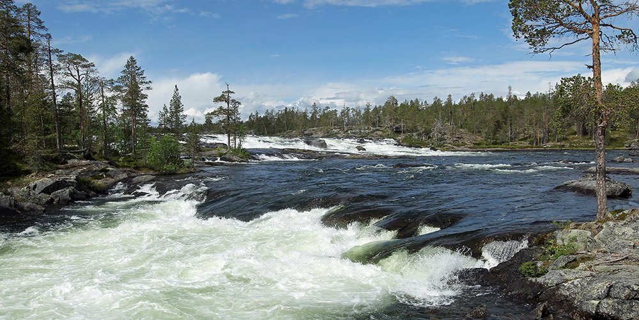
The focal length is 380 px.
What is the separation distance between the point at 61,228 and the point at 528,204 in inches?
930

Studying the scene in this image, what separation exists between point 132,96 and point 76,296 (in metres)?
40.1

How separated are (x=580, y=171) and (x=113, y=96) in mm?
51997

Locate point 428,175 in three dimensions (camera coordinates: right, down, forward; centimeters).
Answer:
(1023, 147, 3597)

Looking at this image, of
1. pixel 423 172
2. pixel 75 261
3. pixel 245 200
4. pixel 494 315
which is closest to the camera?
pixel 494 315

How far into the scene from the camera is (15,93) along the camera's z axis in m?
46.9

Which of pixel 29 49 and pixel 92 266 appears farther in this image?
pixel 29 49

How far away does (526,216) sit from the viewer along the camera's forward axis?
16.1 metres

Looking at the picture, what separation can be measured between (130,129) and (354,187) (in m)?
37.4

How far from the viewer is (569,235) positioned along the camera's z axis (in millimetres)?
11039

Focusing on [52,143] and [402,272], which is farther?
[52,143]

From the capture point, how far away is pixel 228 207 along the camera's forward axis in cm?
2330

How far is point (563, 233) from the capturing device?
1116 cm

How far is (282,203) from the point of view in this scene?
896 inches

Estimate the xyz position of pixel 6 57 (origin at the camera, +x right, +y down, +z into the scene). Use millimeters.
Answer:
(-26746, -8697, 32688)

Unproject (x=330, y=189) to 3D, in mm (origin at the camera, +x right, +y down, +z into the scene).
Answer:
(710, 2001, 25797)

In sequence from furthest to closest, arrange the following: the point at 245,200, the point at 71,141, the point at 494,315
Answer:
the point at 71,141
the point at 245,200
the point at 494,315

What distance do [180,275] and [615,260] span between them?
1234 cm

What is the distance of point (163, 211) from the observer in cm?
2375

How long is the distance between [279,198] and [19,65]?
31.9 m

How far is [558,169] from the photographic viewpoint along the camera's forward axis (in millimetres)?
38875

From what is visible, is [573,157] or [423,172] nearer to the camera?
[423,172]

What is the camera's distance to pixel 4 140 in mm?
30141
